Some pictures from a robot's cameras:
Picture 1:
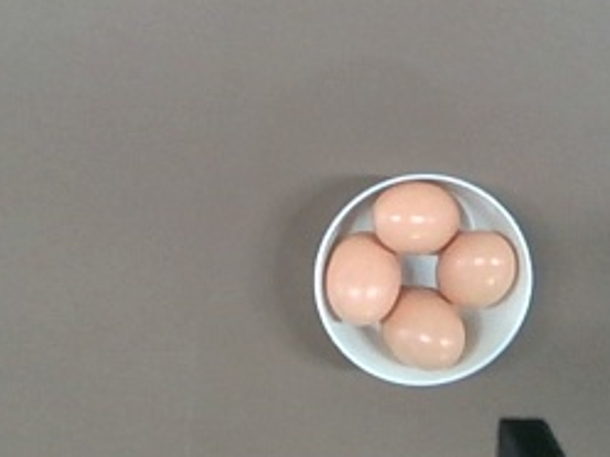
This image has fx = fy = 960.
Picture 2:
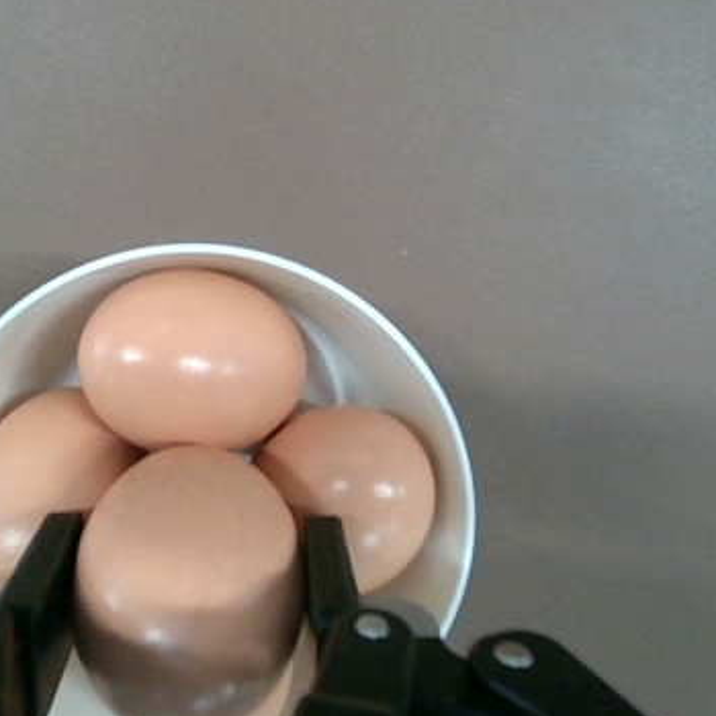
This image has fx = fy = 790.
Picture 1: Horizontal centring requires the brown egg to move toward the left.
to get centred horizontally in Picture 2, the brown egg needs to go right.
